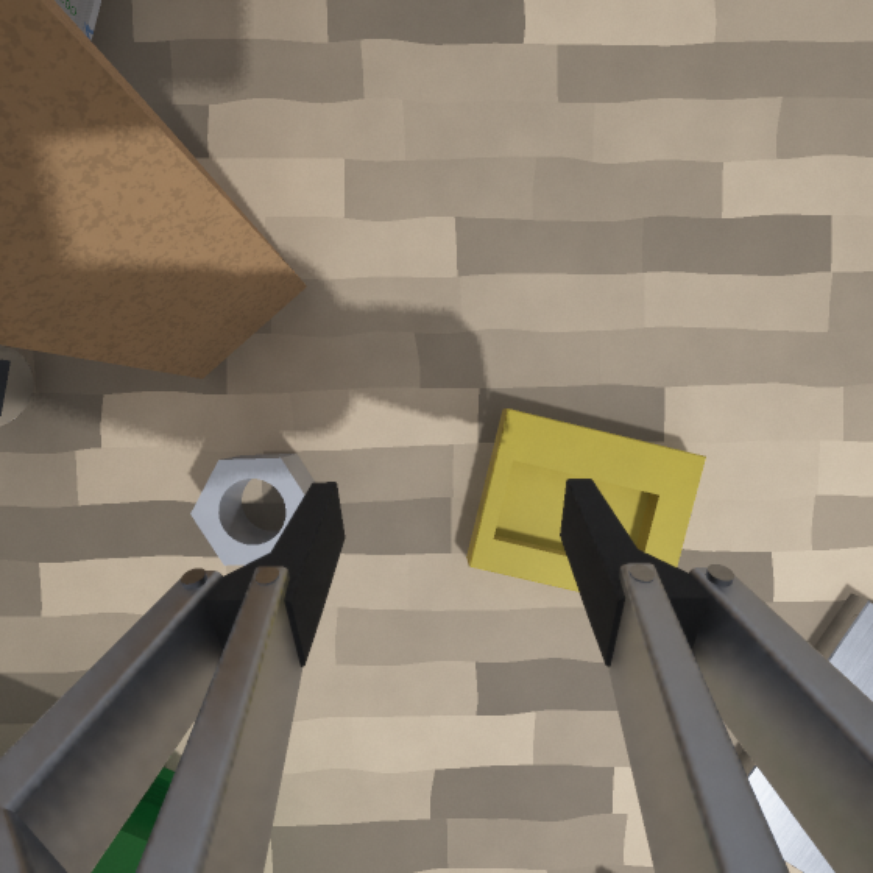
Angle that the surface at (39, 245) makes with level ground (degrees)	90
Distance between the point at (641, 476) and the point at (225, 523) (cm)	15.7
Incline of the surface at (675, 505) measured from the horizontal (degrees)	0
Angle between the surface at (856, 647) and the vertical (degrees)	90
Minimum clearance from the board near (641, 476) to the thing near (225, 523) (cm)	6.1
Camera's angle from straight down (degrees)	3
